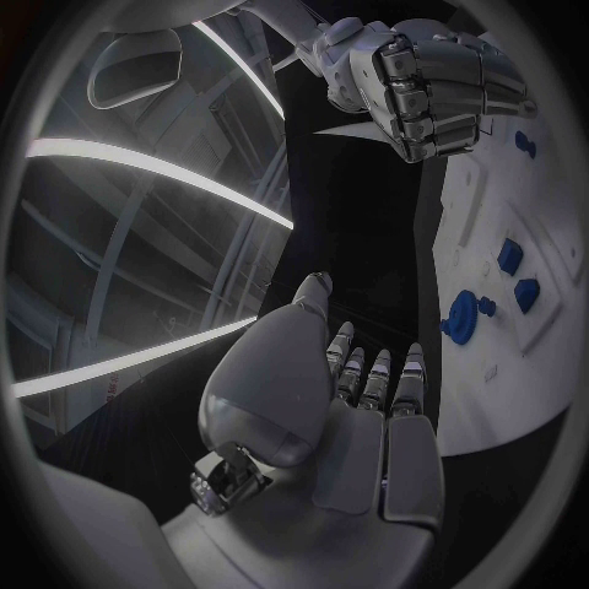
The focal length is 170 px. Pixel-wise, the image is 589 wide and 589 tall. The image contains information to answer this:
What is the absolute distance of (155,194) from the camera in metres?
1.418

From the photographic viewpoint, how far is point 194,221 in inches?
77.10

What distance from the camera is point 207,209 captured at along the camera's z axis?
2065 mm

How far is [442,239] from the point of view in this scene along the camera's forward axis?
0.732 ft

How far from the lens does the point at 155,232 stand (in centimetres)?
155.2

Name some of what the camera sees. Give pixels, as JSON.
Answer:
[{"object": "blue knob", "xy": [464, 314]}]

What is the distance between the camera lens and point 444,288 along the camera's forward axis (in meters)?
0.197
